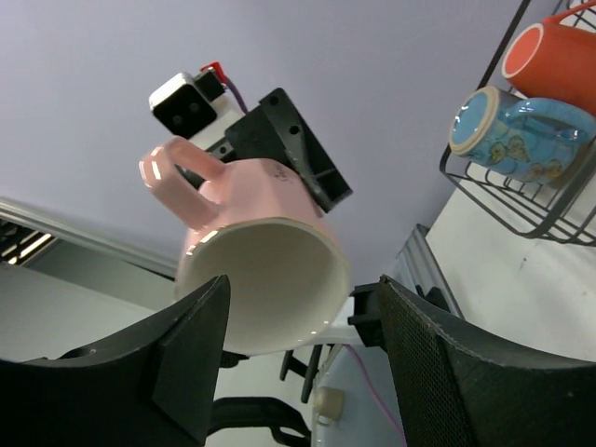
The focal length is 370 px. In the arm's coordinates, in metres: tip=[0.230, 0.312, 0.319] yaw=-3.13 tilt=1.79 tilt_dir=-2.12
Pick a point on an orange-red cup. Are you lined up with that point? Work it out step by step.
Orange-red cup: at (557, 51)
Where the gripper would land if lowered straight down: right of the image
Offset right in the image ≈ 0.215 m (measured parallel to the ground, though from here the point appears left of the landing spot)
Offset up in the image ≈ 0.255 m
Image right, in the arm's axes = (cos(yaw), sin(yaw)) = (cos(-3.13), sin(-3.13)) = (-1.000, -0.012)
Image up, in the arm's axes = (-sin(yaw), cos(yaw)) = (0.012, -1.000)
Move = offset right × image right + offset up × image up = 0.215 × (-1.000, -0.012) + 0.255 × (0.012, -1.000) = (-0.212, -0.258) m
Target = tip + move = (0.230, 0.312) + (-0.212, -0.258) = (0.018, 0.054) m
Distance to move = √((-0.212)² + (-0.258)²) = 0.334 m
Lined up (within 0.02 m)? 0.334 ≥ 0.02, so no
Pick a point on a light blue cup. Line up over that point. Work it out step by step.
Light blue cup: at (517, 130)
Where the gripper would land if lowered straight down: right of the image
Offset right in the image ≈ 0.136 m (measured parallel to the ground, though from here the point appears left of the landing spot)
Offset up in the image ≈ 0.265 m
Image right, in the arm's axes = (cos(yaw), sin(yaw)) = (cos(-3.13), sin(-3.13)) = (-1.000, -0.012)
Image up, in the arm's axes = (-sin(yaw), cos(yaw)) = (0.012, -1.000)
Move = offset right × image right + offset up × image up = 0.136 × (-1.000, -0.012) + 0.265 × (0.012, -1.000) = (-0.133, -0.267) m
Target = tip + move = (0.230, 0.312) + (-0.133, -0.267) = (0.097, 0.045) m
Distance to move = √((-0.133)² + (-0.267)²) = 0.298 m
Already lined up (within 0.02 m)? 0.298 ≥ 0.02, so no
